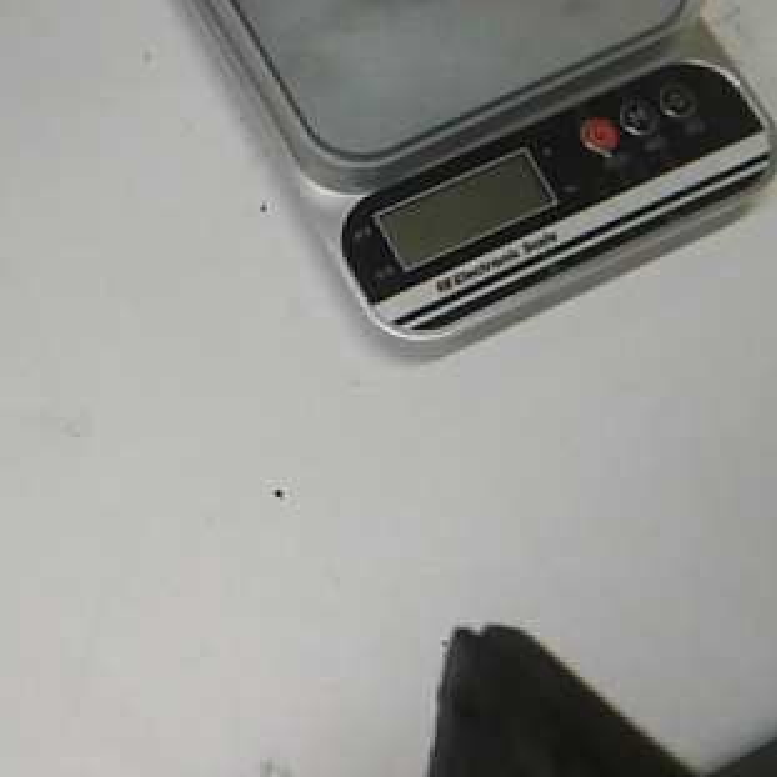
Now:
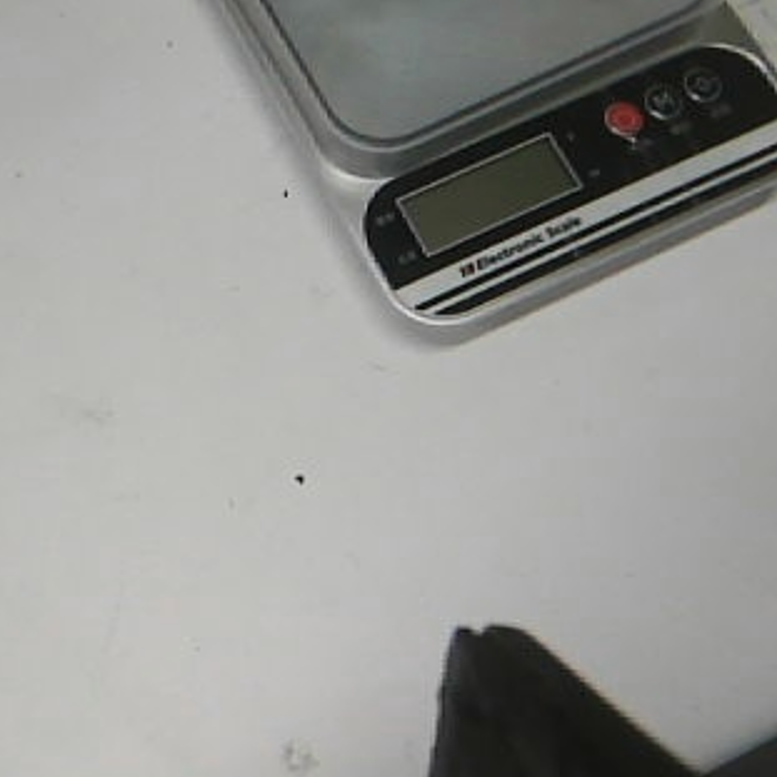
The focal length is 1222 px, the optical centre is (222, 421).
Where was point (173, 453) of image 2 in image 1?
[152, 467]
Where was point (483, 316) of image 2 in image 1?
[461, 330]
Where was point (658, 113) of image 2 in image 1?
[633, 129]
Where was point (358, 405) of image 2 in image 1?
[337, 420]
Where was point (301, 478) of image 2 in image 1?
[279, 493]
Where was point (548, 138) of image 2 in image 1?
[524, 154]
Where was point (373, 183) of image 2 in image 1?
[351, 198]
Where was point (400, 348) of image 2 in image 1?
[378, 363]
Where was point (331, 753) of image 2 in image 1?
[310, 768]
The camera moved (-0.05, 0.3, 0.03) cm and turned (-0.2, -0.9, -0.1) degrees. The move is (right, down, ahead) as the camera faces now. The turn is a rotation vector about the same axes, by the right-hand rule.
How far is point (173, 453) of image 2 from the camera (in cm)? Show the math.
In image 1: (152, 467)
Lens distortion: small
With the camera's turn undone = (152, 467) rotated by (0.2, 0.9, 0.1) degrees = (171, 463)
Disparity in y = 463 − 453 = 10 px
Pixels from centre = 463 − 421 = 42 px
Depth = (focal length × move down − pixels from centre × move ahead) ÷ disparity = (1222 × 0.3 − 42 × 0.03) ÷ 10 = (366.6 − 1.26) ÷ 10 = 365.34 ÷ 10 = 36.5 cm
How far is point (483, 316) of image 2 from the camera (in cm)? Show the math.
In image 1: (461, 330)
Lens distortion: small
With the camera's turn undone = (461, 330) rotated by (0.2, 0.9, 0.1) degrees = (481, 326)
Disparity in y = 326 − 316 = 10 px
Pixels from centre = 326 − 421 = -95 px
Depth = (focal length × move down − pixels from centre × move ahead) ÷ disparity = (1222 × 0.3 − (-95) × 0.03) ÷ 10 = (366.6 − (-2.85)) ÷ 10 = 369.45 ÷ 10 = 36.9 cm
